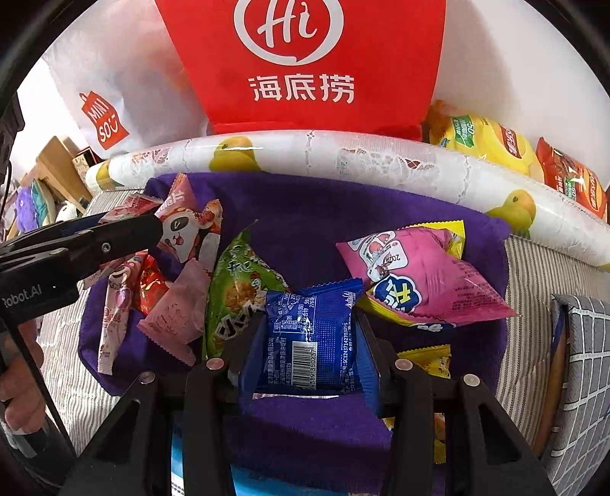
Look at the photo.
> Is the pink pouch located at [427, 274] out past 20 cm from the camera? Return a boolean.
false
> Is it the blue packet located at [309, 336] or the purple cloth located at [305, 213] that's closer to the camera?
the blue packet
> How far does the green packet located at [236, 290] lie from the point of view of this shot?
approx. 11.8 cm
